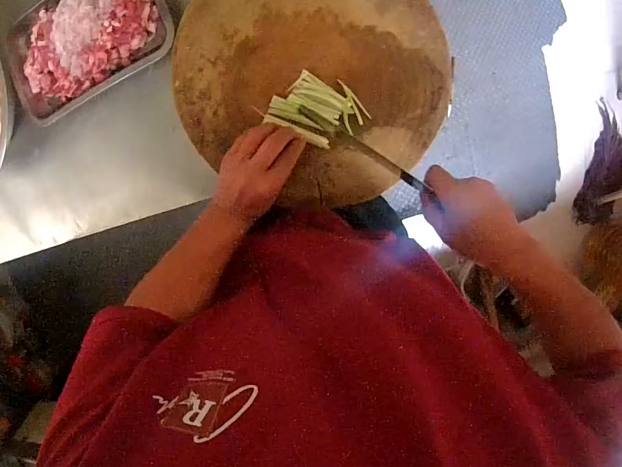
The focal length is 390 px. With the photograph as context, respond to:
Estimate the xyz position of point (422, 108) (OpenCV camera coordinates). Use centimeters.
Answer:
(14.8, -15.9, 46.9)

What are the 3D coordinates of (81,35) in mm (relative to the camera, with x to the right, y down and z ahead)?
(-322, -273, 417)

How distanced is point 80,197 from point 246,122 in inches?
14.25

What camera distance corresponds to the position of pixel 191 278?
15.99 inches

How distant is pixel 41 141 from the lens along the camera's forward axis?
553mm

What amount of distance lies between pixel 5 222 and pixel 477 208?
0.824 m

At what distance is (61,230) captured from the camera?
24.32 inches

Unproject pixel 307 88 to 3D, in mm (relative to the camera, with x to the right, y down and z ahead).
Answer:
(-3, -182, 460)

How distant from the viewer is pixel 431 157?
1.308m

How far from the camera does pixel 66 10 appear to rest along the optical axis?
15.18 inches

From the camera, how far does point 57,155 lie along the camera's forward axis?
22.43 inches

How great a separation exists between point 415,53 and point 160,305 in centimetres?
43.0

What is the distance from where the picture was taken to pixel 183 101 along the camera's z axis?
0.461 metres

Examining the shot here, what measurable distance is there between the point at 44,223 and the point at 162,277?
40.7 centimetres

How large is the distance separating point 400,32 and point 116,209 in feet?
1.788

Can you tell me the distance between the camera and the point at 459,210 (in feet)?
1.259

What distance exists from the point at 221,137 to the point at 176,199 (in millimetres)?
202

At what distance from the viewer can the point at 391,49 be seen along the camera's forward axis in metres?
0.440
